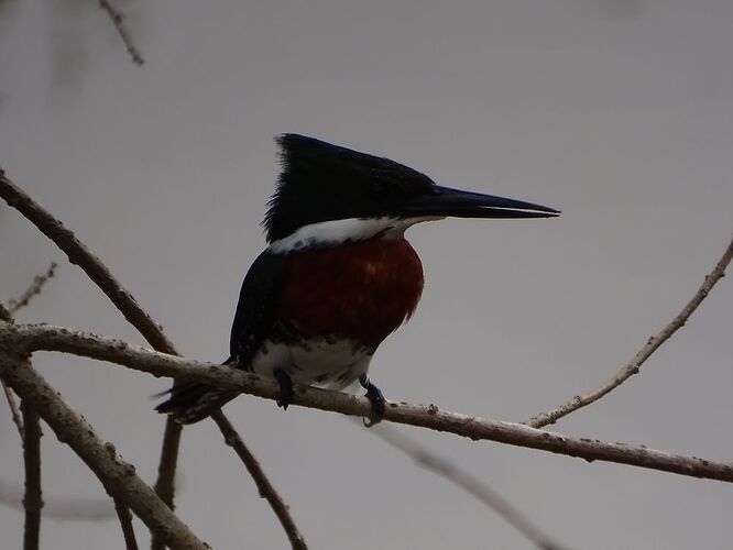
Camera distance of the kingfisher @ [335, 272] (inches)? Around 25.1 inches
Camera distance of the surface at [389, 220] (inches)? Around 25.2 inches
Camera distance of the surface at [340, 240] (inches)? Around 25.3 inches
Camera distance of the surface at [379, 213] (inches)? Around 25.2 inches
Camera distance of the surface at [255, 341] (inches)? Around 26.3 inches
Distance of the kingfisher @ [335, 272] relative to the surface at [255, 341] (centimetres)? Around 5.8 centimetres
